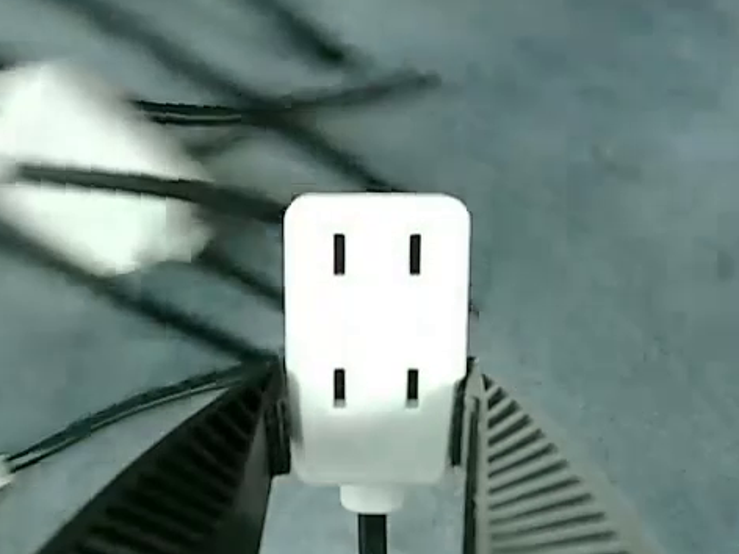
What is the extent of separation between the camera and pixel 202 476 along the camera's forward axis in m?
0.10

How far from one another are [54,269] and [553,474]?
6.03 inches

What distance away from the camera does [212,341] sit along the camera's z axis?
206 mm

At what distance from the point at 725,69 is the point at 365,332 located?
11.7 centimetres

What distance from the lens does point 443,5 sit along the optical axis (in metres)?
0.17

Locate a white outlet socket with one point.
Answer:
[376,318]

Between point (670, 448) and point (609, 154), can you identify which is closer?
point (609, 154)

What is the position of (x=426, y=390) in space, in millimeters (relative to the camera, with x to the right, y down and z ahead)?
(10, 20, 126)

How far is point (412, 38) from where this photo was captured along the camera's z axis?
6.75 inches

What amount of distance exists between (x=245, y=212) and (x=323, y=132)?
0.03 m

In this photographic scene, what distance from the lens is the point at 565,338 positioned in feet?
0.68

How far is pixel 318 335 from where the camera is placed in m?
0.12

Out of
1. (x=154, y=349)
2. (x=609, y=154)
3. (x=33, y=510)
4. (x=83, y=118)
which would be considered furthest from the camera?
(x=33, y=510)

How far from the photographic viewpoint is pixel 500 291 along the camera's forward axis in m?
0.20

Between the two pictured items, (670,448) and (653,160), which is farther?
(670,448)

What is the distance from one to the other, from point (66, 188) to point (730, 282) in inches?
6.87

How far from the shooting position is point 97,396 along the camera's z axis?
0.701 feet

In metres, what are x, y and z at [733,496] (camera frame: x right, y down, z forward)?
(0.116, 0.070, 0.230)
